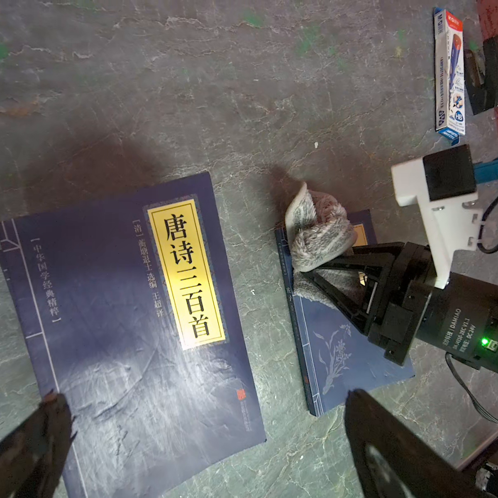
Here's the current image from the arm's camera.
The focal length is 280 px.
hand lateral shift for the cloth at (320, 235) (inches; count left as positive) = -3.9
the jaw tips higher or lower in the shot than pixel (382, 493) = higher
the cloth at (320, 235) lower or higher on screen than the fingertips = higher
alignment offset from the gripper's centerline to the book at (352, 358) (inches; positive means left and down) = (-6.2, 6.0)
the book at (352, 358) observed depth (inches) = 12.1
